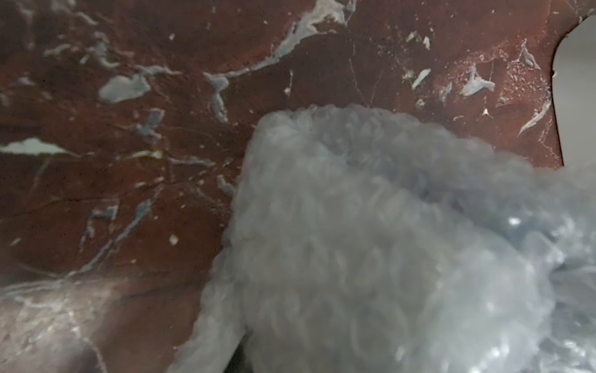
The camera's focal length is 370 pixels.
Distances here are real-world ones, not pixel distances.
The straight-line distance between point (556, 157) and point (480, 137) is 81 millimetres.
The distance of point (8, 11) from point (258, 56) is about 67 millimetres.
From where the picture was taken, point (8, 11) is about 91 millimetres away.
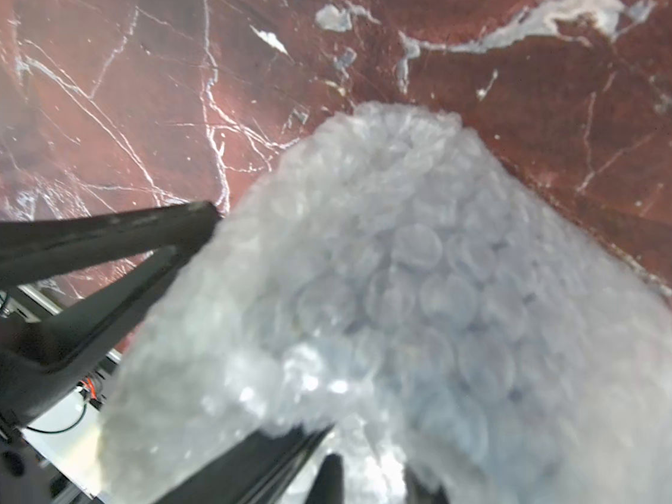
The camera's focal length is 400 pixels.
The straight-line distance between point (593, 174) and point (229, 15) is 132 millimetres.
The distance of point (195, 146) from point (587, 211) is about 163 millimetres.
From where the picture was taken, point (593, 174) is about 107 millimetres away.
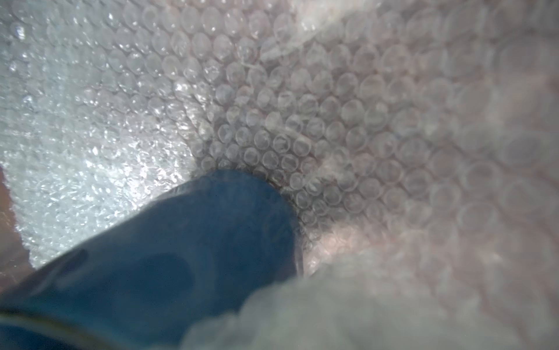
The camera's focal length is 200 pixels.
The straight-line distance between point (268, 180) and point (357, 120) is 55 millimetres.
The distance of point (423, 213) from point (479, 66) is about 64 millimetres.
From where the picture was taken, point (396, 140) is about 93 millimetres away.
